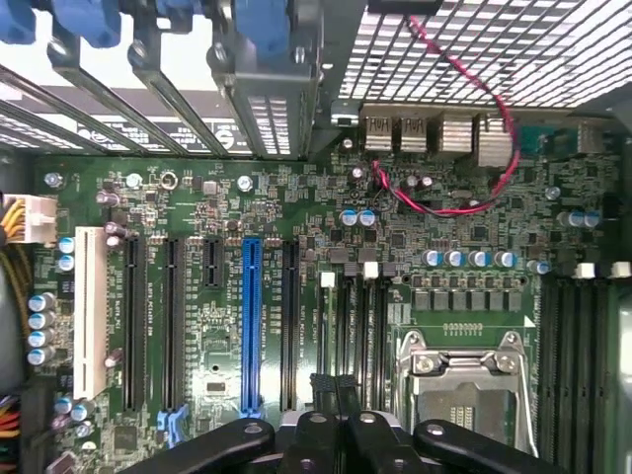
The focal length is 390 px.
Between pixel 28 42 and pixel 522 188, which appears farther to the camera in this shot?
pixel 522 188

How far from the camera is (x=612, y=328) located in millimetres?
221

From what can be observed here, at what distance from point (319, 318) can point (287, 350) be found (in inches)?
0.95

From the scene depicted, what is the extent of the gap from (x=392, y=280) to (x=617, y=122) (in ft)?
0.46

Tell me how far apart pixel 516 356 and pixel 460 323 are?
36 mm

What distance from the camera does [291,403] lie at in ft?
0.69

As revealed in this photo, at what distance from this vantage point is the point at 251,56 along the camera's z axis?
0.329 feet

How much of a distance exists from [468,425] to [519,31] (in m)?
0.20

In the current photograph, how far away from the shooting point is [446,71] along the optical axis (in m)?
0.14

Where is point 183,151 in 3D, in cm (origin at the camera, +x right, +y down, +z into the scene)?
(-6.8, -4.6, 19.9)

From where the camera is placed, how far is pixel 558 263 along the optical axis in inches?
8.26

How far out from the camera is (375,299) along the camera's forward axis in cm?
21.3

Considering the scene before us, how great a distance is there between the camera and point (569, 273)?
202 mm

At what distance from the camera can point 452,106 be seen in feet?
0.59

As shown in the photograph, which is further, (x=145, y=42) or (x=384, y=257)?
(x=384, y=257)

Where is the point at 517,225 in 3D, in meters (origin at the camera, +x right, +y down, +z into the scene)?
(0.115, -0.009, 0.219)
